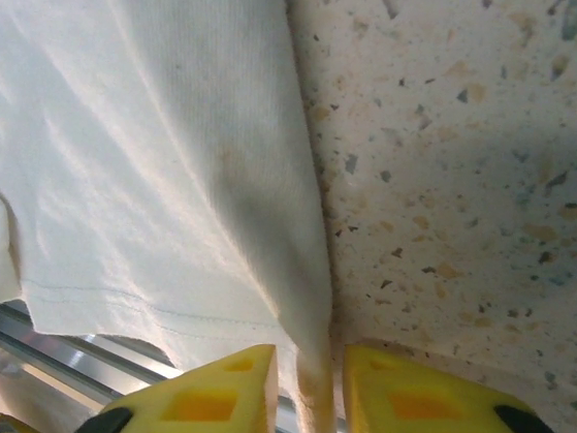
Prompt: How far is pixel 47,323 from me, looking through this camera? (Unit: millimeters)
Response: about 179 millimeters

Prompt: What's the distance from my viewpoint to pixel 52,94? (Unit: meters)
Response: about 0.120 meters

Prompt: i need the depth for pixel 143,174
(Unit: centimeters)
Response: about 10.7 centimeters

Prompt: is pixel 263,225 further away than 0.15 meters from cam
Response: no

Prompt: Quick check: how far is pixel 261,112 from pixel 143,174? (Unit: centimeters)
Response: about 4.7 centimeters

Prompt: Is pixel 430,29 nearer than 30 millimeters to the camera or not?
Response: no

